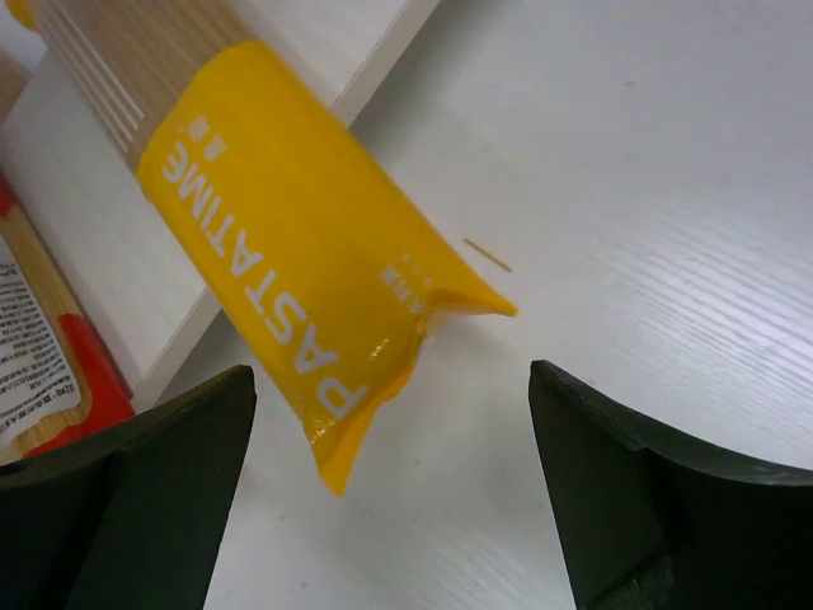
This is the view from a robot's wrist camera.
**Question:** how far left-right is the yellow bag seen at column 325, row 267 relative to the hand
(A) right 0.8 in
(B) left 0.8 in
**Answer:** (B) left 0.8 in

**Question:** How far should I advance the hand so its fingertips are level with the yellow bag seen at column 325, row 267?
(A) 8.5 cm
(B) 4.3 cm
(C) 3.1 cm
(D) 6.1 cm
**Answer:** (C) 3.1 cm

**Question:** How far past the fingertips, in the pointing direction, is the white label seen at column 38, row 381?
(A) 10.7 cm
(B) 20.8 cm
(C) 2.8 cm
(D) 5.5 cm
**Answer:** (C) 2.8 cm

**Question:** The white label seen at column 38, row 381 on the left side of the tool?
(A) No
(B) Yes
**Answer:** (B) Yes

